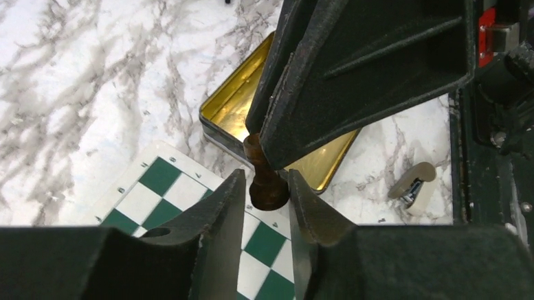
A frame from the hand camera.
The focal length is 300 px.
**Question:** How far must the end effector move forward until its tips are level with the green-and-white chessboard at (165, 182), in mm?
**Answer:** 105

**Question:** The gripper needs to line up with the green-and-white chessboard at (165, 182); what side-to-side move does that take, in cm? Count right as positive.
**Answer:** -12.8

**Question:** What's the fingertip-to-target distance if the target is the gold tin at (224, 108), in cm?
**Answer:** 26.4

